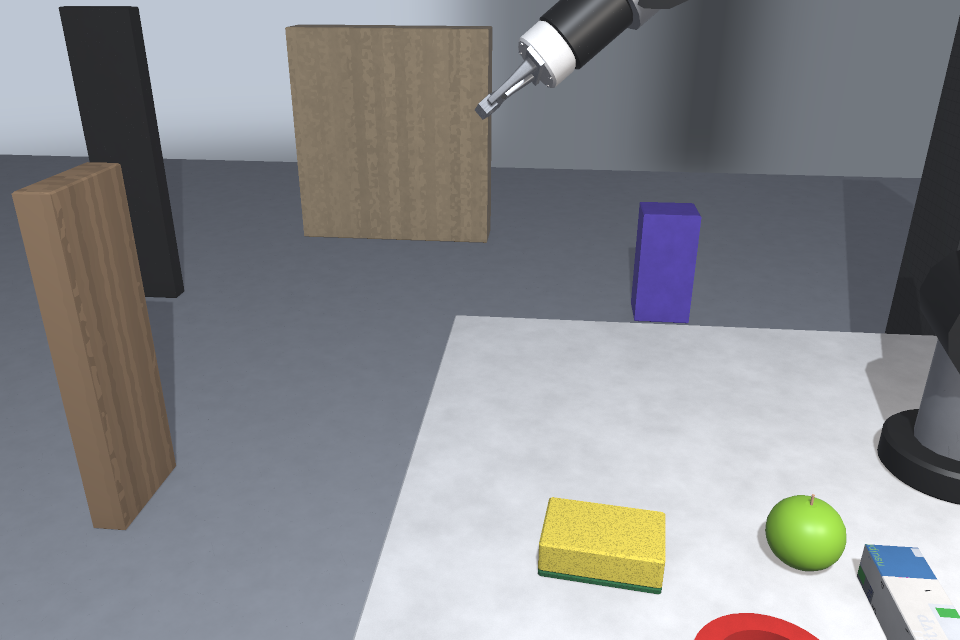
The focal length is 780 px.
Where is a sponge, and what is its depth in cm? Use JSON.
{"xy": [603, 545], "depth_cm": 67.3}
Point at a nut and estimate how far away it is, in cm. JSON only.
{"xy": [487, 107], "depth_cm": 80.9}
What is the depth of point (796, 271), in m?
3.405
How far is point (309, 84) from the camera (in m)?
3.523
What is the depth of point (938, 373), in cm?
79.2
